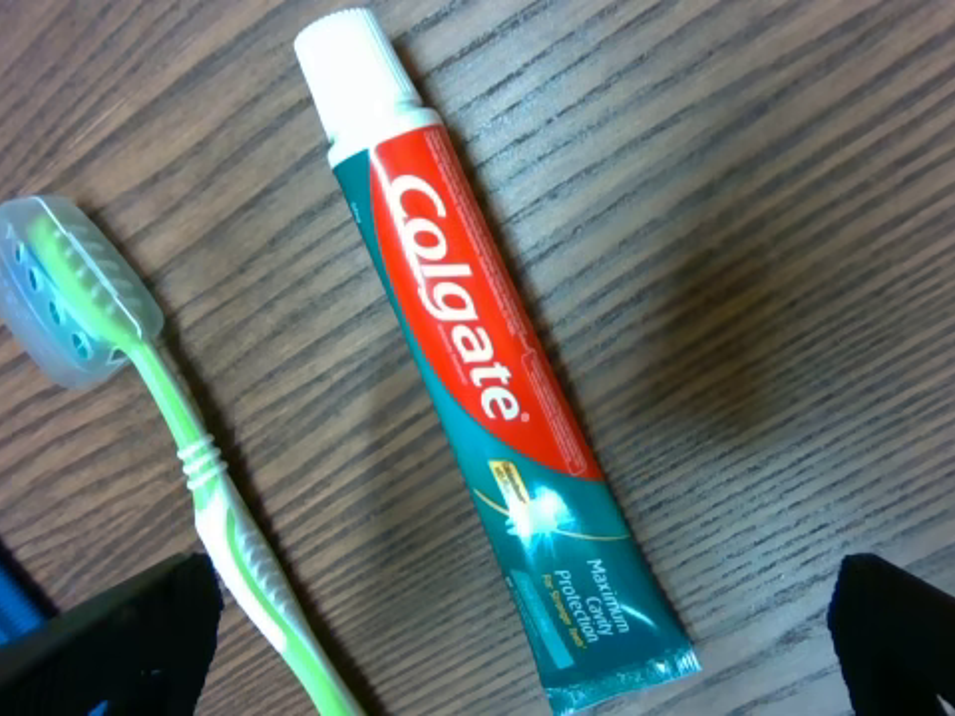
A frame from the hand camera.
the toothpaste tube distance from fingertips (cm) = 5.1
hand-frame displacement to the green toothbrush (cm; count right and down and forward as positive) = -8.7, -2.8, +5.0
